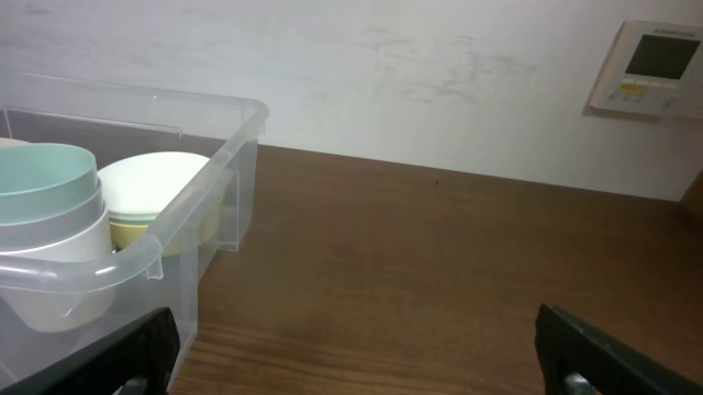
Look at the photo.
Tell me which way, left or right, the TCP should go for the bowl seen at 148,188.
Left.
What lateral correction lines the TCP up with the cup seen at 45,175 in metres?
Left by 0.213 metres.
0.1 metres forward along the gripper axis — would that still leave it short of the bowl seen at 148,188?
Yes.
How far to go forward till I'm level with the cup seen at 45,175 in metres?
0.157 metres.
